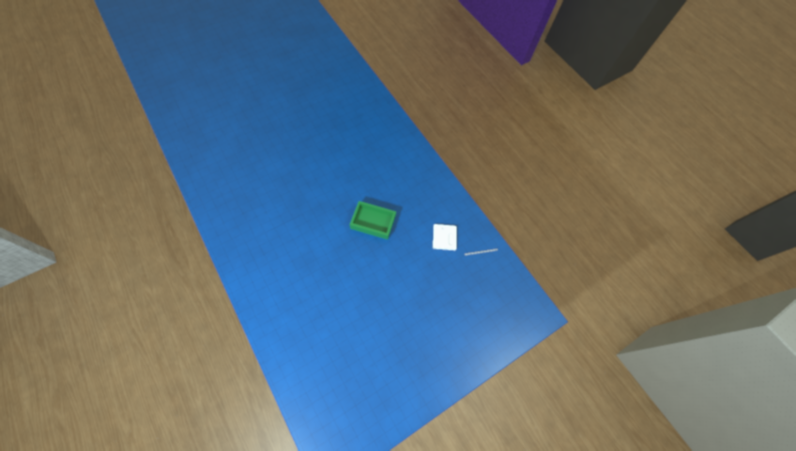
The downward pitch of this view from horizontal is 65°.
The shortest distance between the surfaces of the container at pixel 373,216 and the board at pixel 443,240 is 99 millimetres.
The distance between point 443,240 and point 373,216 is 183 millimetres.
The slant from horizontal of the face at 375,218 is 0°.
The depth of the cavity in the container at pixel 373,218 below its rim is 19 millimetres.
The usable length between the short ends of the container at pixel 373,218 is 85 millimetres.
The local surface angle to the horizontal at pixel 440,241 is 0°.
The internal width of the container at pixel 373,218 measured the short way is 56 millimetres.
